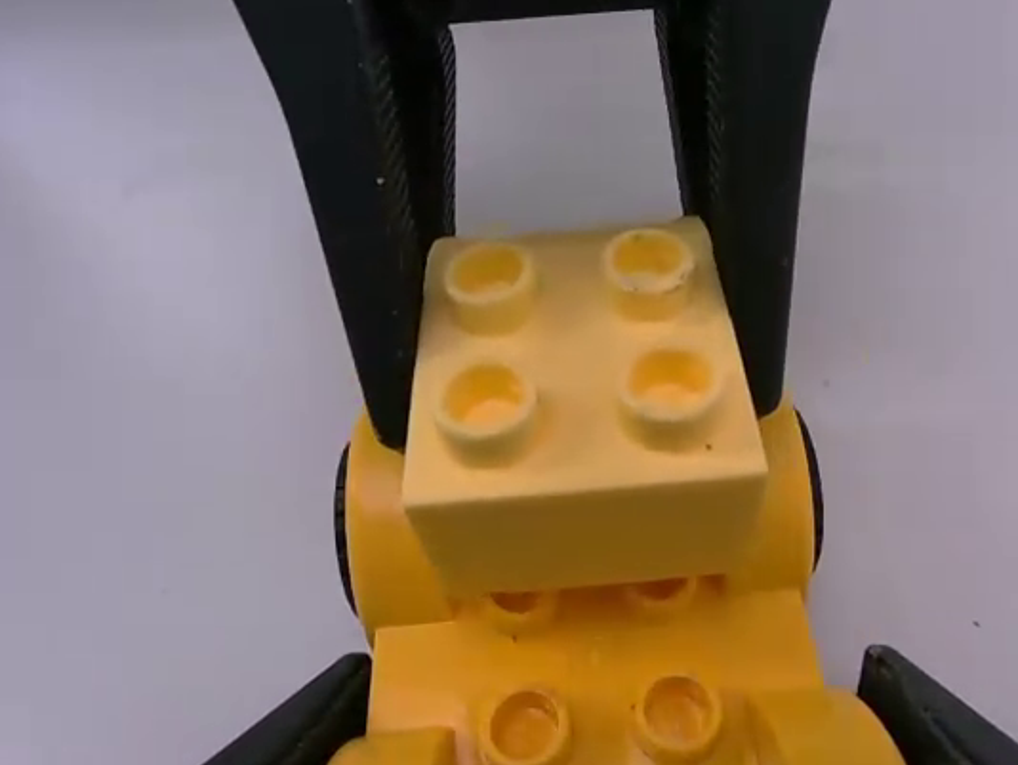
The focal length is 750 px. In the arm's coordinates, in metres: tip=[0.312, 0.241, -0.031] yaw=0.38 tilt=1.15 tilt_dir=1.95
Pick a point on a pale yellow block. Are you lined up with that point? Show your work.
Pale yellow block: pixel (582, 382)
Spot straight below the gripper: (617, 693)
Offset right in the image ≈ -0.002 m
Offset up in the image ≈ 0.016 m
Image right, in the arm's axes = (cos(yaw), sin(yaw)) = (cos(0.38), sin(0.38)) = (0.929, 0.371)
Image up, in the arm's axes = (-sin(yaw), cos(yaw)) = (-0.371, 0.929)
Move = offset right × image right + offset up × image up = -0.002 × (0.929, 0.371) + 0.016 × (-0.371, 0.929) = (-0.008, 0.014) m
Target = tip + move = (0.312, 0.241) + (-0.008, 0.014) = (0.304, 0.255) m
Distance to move = √((-0.008)² + 0.014²) = 0.016 m
Lined up (within 0.02 m)? 0.016 < 0.02, so yes
